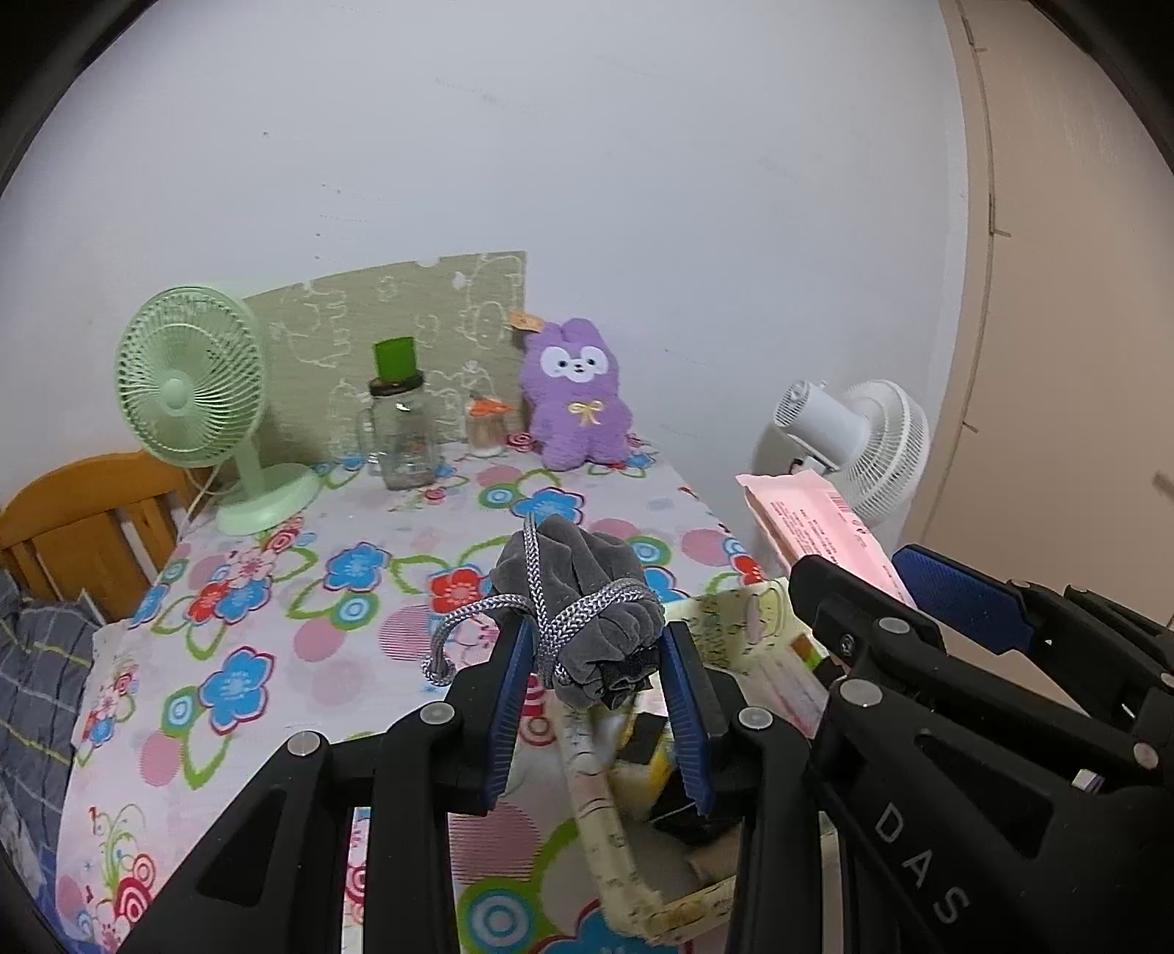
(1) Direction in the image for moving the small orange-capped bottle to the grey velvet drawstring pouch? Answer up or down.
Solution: Down
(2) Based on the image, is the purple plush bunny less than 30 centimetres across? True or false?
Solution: True
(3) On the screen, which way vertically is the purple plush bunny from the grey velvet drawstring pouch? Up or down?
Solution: Up
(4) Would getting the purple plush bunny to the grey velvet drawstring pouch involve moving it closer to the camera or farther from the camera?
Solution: Closer
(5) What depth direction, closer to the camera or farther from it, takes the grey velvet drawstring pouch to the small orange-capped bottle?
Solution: Farther
